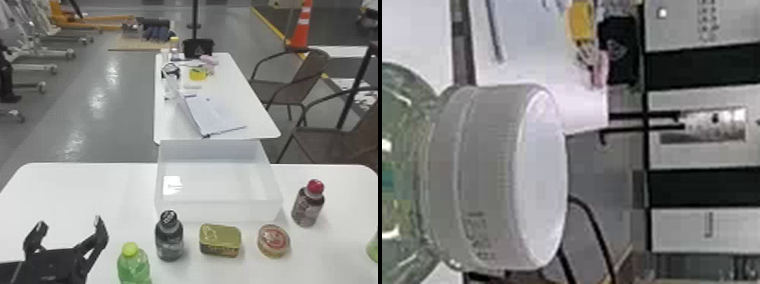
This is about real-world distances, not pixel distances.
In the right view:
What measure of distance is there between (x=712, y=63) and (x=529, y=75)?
8.542 m

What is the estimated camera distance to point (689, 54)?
9.175m

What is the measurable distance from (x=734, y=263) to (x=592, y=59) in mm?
8564

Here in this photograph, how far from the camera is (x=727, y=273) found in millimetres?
9345

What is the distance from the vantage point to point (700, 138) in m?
9.276

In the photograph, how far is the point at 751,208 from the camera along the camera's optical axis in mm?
9205

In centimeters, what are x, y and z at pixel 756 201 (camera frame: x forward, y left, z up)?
(918.3, -319.8, -103.9)

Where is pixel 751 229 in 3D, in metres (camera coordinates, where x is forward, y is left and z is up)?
(9.231, -3.146, -1.554)

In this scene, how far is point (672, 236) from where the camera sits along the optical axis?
9449 millimetres

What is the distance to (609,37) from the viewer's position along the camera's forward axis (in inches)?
71.70

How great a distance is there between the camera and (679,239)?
942.9 cm

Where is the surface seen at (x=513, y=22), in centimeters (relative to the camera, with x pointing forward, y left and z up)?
(94.5, 10.5, 21.1)

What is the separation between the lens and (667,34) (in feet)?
29.942

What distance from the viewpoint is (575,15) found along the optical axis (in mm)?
1418

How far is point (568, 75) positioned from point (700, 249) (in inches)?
338.51
